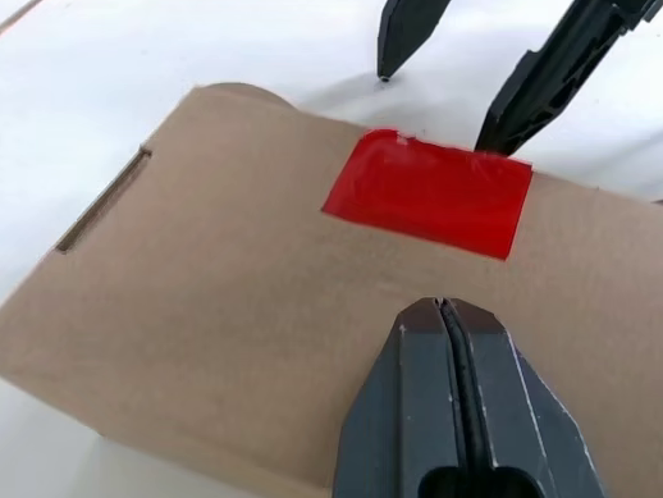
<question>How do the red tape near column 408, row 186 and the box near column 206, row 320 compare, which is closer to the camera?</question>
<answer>The box, by the look of it.</answer>
